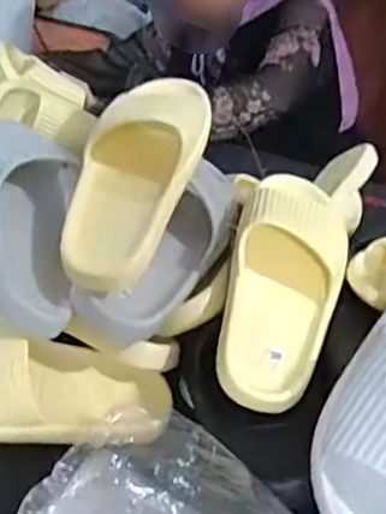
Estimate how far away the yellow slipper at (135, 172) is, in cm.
61.4
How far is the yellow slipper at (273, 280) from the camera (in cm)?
59.5
